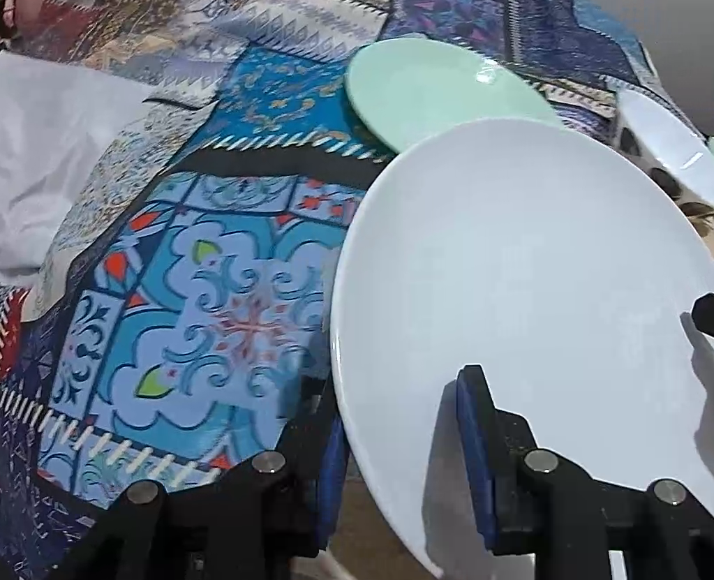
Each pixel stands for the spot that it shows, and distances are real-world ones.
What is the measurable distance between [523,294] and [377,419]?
0.074 metres

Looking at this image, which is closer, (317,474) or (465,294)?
(317,474)

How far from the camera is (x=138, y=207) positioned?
0.234 meters

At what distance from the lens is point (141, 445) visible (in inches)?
6.14

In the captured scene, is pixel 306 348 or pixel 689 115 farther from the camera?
pixel 689 115

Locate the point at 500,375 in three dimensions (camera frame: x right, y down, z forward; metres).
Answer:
(0.046, 0.028, 0.131)

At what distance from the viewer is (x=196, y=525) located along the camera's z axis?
6.7 cm

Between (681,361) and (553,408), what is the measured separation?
0.255 feet

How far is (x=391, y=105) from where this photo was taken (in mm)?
285

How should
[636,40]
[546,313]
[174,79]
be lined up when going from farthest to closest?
[636,40], [174,79], [546,313]

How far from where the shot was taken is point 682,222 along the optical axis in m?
0.162

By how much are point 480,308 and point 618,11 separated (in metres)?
1.834

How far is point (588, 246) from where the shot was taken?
15.6 cm

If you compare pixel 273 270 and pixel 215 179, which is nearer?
pixel 273 270

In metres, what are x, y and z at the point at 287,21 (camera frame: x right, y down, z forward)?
(-0.092, -0.312, 0.430)

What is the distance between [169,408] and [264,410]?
42 millimetres

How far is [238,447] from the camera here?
6.53 inches

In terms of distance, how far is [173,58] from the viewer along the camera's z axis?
409 mm

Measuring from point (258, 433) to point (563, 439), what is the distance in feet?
0.392

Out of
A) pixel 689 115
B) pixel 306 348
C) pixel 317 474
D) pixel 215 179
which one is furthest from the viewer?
pixel 689 115

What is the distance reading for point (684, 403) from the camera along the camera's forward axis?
13.8 centimetres

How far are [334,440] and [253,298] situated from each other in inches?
4.75

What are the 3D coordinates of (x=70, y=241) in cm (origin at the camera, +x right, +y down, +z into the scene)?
(-20.8, -3.1, 25.7)
